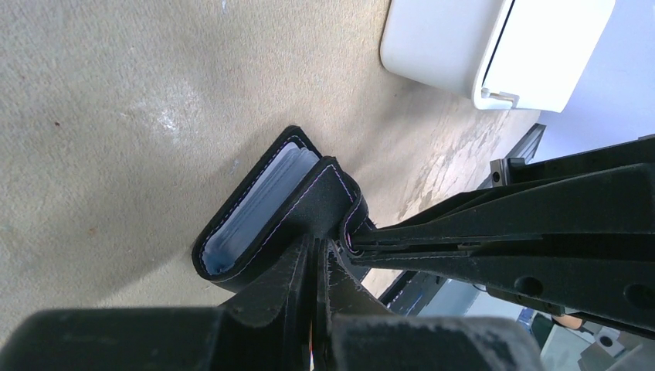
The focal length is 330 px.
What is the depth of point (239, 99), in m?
0.13
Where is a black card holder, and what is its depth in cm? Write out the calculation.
Position in the image: (321, 212)
Opposite edges: (232, 290), (339, 166)
Size in the image = √((339 − 232)² + (290 − 166)²) = 164 px
Real size ≈ 6.7 cm
Depth = focal length × real size ÷ size in the image = 330 × 6.7 ÷ 164 = 13.5 cm
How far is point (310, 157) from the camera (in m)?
0.16
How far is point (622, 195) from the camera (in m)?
0.11
